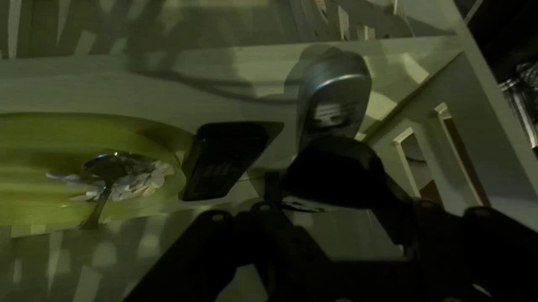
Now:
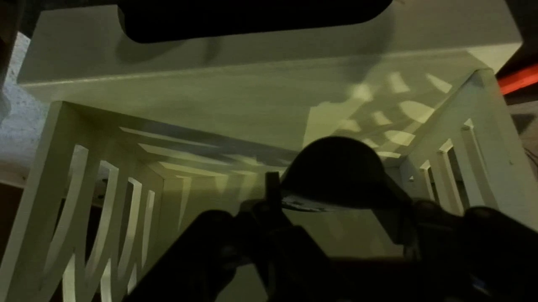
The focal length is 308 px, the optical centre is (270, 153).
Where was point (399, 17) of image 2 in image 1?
out of view
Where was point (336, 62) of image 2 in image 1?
out of view
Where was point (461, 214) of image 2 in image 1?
on the gripper
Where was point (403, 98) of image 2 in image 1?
out of view
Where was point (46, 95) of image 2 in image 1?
out of view
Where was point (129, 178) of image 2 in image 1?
out of view
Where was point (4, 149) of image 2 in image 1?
out of view
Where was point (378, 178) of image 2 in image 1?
on the gripper
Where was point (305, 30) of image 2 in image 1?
out of view
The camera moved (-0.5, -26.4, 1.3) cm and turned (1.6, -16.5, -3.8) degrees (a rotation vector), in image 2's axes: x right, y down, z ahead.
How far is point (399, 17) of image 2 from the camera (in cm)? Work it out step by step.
Match in image 1: out of view, so can't triangulate
Depth by eye: about 25.6 cm
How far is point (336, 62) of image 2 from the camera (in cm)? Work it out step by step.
Match in image 1: out of view, so can't triangulate
Depth by eye: about 25.0 cm
